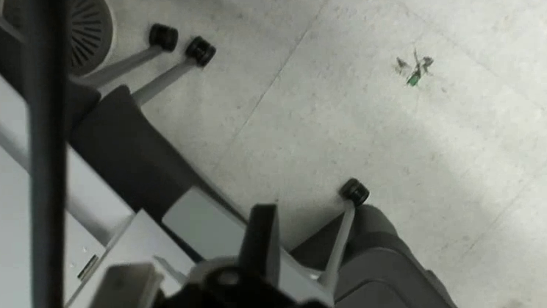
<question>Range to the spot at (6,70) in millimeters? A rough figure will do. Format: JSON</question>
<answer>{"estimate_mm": 704}</answer>
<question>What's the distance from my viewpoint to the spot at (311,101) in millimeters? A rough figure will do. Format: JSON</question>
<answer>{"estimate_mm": 1186}</answer>
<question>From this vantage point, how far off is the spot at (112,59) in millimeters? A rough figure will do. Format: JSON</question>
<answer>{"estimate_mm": 1198}</answer>
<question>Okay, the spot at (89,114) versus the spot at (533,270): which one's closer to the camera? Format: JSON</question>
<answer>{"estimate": "spot at (89,114)"}</answer>
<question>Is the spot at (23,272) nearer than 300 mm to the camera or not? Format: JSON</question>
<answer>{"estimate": false}</answer>
